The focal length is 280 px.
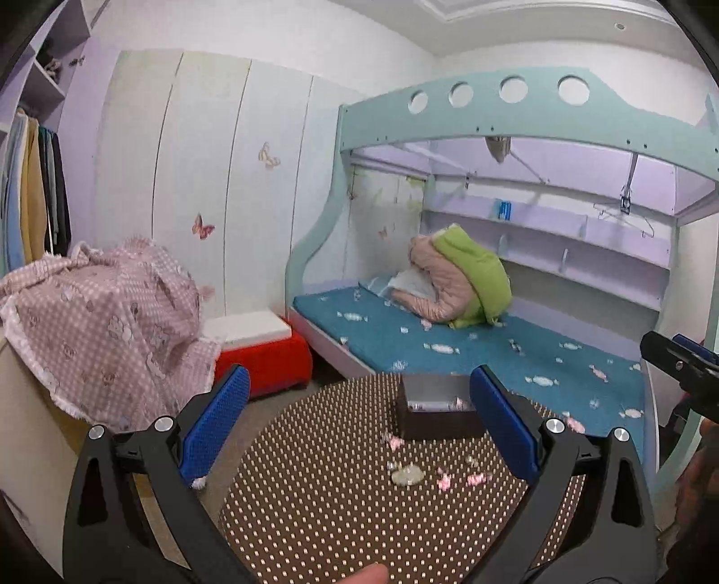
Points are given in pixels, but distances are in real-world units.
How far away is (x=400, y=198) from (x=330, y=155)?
2.220 ft

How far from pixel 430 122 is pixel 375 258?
1.136 metres

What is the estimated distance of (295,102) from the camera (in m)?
1.283

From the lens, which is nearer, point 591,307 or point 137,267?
point 137,267

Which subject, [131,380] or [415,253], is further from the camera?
[415,253]

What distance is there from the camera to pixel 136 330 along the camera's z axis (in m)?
0.526

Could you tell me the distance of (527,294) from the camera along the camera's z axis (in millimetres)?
1607

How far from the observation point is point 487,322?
1549mm

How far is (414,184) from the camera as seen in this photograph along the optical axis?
2038 mm

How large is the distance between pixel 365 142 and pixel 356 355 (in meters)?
1.088

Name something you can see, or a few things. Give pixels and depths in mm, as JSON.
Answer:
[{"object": "round dotted worktop", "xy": [315, 517], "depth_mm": 231}, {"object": "dark jewelry box", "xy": [434, 416], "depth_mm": 350}]

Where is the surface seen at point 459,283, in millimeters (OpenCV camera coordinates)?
(538, -32, 1433)

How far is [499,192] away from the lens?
5.546ft

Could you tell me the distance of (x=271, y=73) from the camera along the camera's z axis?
1.133 m

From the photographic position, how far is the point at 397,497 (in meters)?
0.268

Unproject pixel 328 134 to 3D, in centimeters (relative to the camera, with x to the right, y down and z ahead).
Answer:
(-19.0, -93.5, 148.2)

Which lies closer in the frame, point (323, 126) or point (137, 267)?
point (137, 267)

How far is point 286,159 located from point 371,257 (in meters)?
0.922
